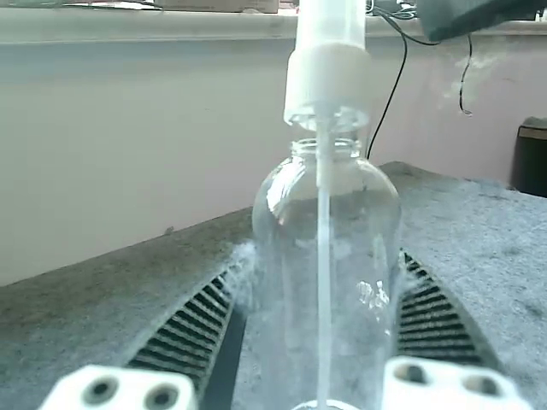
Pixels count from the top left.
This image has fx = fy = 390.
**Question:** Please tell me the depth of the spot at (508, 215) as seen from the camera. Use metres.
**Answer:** Somewhere near 0.517 m.

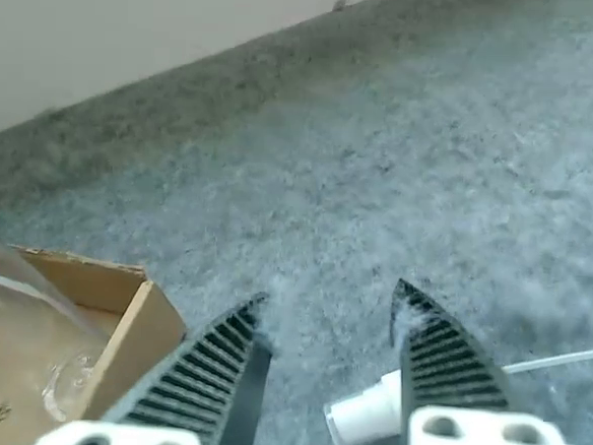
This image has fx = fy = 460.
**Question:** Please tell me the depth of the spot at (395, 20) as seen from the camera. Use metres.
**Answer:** Somewhere near 0.374 m.

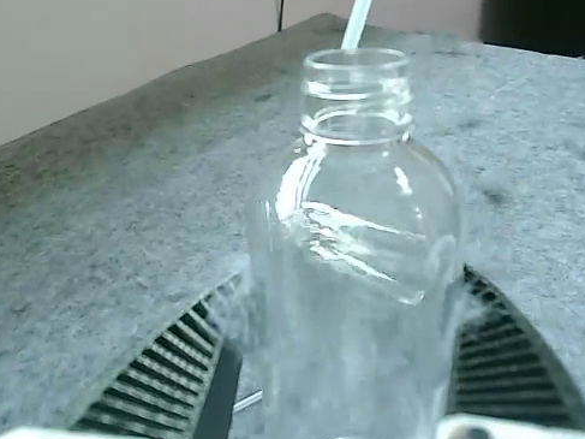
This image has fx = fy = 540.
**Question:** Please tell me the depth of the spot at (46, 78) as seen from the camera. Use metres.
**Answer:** Somewhere near 0.478 m.

